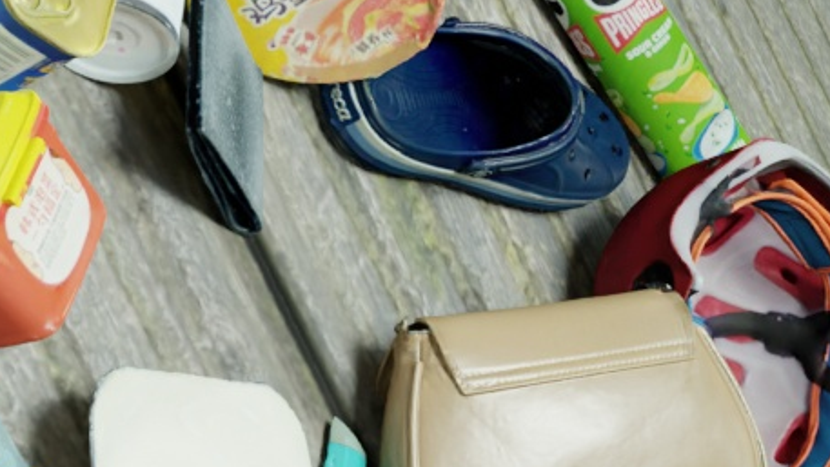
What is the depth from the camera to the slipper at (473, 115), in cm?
100.4
